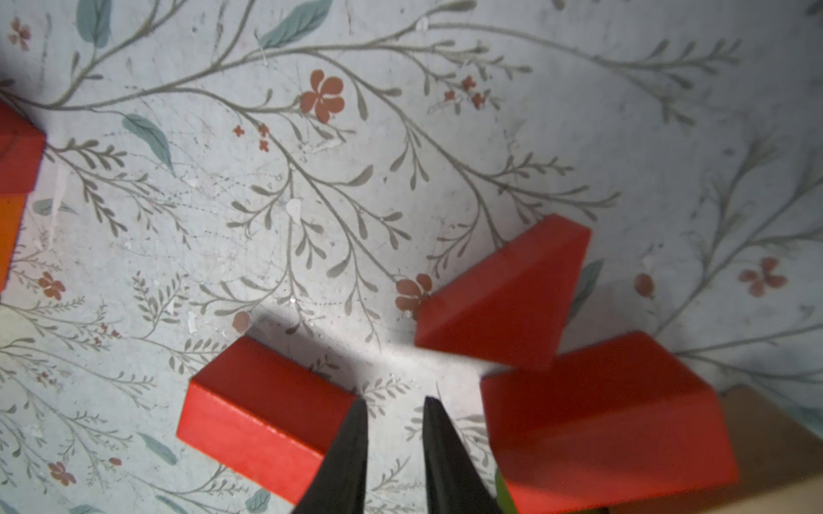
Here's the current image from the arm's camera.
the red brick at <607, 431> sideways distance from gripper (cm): right by 5.8
